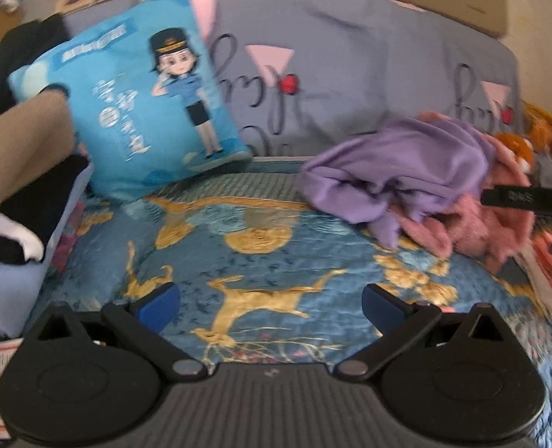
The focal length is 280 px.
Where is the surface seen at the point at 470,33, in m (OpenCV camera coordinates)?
(0.540, -0.517, 0.498)

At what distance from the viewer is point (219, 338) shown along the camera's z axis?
278 millimetres

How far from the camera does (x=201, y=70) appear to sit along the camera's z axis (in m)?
0.490

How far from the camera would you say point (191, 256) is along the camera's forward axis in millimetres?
384

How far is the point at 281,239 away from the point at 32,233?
1.150 feet

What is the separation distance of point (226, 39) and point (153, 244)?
1.632ft

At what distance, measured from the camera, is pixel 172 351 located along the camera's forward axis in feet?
0.217

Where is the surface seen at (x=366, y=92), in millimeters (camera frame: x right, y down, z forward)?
(210, -303, 578)

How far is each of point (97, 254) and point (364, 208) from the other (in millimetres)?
424

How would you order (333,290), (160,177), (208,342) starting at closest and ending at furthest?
(208,342), (333,290), (160,177)

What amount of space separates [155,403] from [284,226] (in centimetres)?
39.8

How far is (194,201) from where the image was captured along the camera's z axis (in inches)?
20.17

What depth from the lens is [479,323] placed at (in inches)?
3.00

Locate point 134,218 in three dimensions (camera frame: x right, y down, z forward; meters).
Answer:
(-0.258, -0.010, 0.467)

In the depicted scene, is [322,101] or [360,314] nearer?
[360,314]

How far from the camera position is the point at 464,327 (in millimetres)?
70

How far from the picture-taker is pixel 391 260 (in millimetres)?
384

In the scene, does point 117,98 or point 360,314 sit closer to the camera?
point 360,314

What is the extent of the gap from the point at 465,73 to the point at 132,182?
2.736ft

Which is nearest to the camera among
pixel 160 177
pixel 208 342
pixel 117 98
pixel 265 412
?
pixel 265 412

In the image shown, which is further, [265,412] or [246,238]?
[246,238]

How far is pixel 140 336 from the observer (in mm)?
70

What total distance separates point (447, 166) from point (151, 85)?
1.738ft
